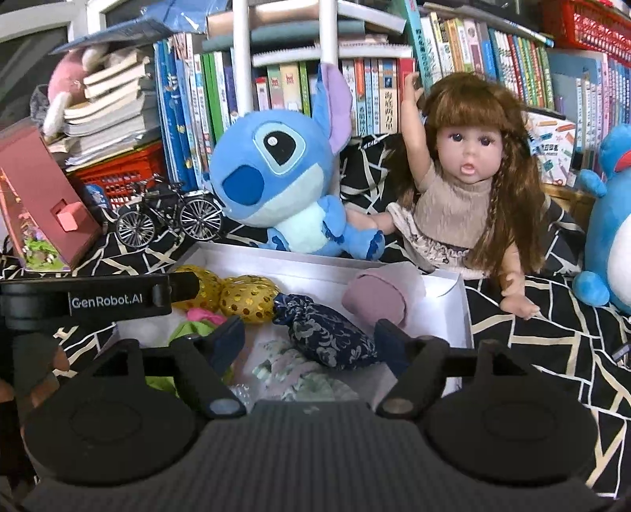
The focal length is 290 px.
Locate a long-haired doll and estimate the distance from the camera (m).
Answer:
[458, 188], 0.265 m

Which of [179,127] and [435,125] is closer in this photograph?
[435,125]

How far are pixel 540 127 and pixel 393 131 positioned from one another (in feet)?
0.679

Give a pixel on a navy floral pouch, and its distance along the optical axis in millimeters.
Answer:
(327, 334), 197 millimeters

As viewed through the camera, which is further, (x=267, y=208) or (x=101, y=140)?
(x=101, y=140)

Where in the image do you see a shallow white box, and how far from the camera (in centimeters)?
(462, 315), 23.1 centimeters

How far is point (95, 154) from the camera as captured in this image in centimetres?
34.5

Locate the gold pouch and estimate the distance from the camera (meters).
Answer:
[244, 300], 0.237 meters

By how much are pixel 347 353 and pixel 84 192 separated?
0.539 m

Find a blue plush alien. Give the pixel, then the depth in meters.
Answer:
(283, 177), 0.267 meters

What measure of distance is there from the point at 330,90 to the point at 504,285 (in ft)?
0.905

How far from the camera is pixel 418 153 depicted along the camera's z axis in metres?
0.264

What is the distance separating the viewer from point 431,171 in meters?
0.278

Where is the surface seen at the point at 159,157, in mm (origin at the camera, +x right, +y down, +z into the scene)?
(-233, -147, 381)

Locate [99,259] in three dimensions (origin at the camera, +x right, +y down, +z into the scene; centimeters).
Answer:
(-34.1, 0.7, 37.7)

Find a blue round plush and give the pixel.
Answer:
[612,236]

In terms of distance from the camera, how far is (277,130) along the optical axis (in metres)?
0.261

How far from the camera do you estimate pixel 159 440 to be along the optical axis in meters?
0.041

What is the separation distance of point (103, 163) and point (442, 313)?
1.676ft

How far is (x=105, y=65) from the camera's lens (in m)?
0.317

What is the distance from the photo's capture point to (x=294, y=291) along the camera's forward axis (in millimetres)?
298

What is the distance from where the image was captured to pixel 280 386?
0.167 meters

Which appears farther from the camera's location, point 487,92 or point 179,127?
point 179,127
